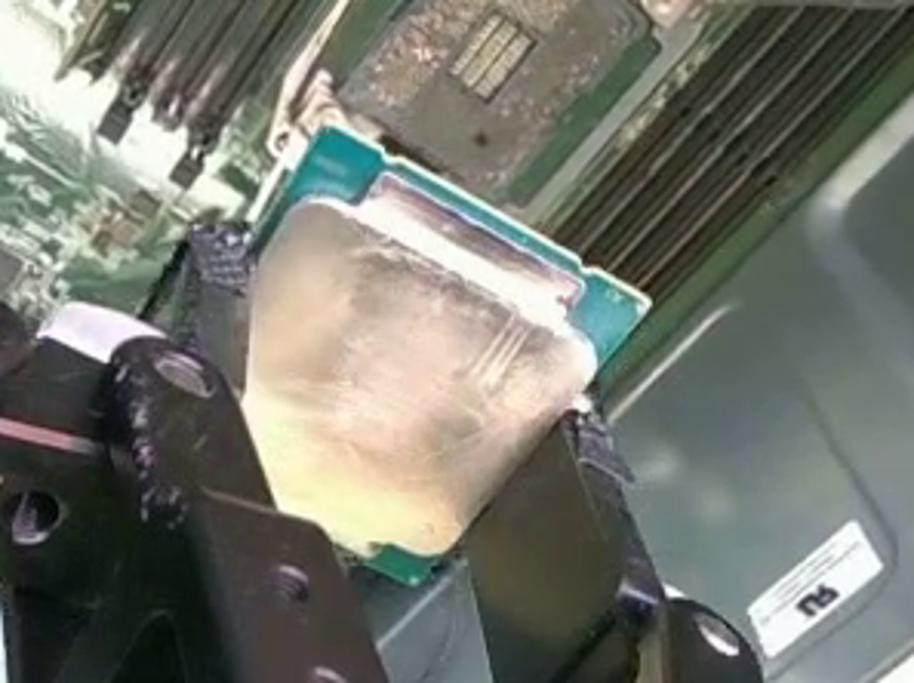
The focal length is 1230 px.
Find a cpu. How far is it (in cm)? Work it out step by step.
Location: (407, 389)
Endpoints: (249, 281), (535, 445)
Apparent size = sqrt((535 - 249)^2 + (445 - 281)^2) = 330 px
True size: about 4.1 cm
Distance from the camera = focal length * true size / apparent size = 1230 * 4.1 / 330 = 15.3 cm
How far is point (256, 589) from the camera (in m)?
0.084
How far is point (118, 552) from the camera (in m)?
0.103
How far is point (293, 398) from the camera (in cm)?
14.7
